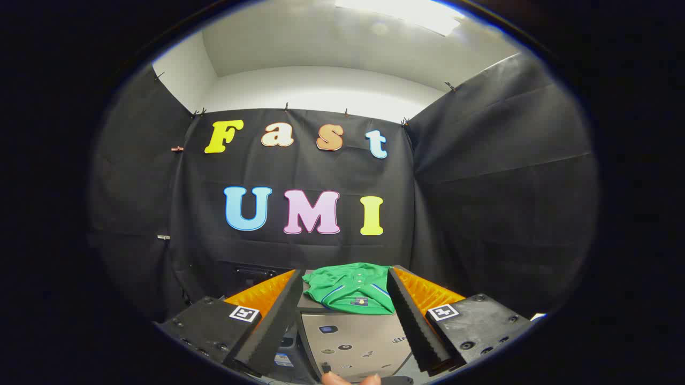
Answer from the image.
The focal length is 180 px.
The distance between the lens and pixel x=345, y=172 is 1194 millimeters.
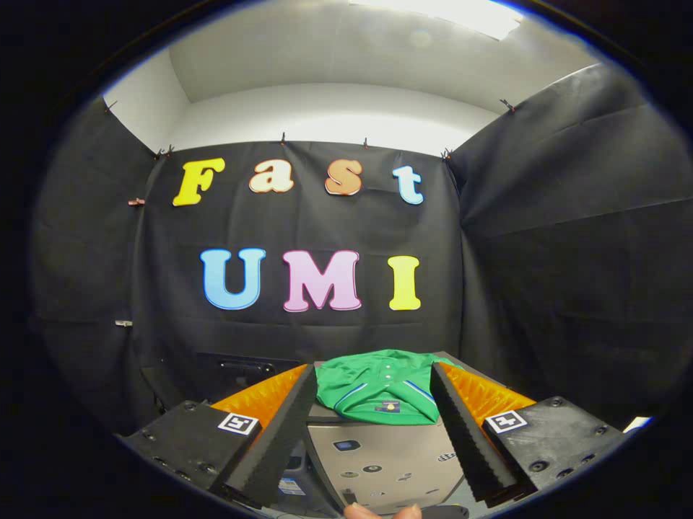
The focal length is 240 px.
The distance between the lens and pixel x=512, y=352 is 741 millimeters.
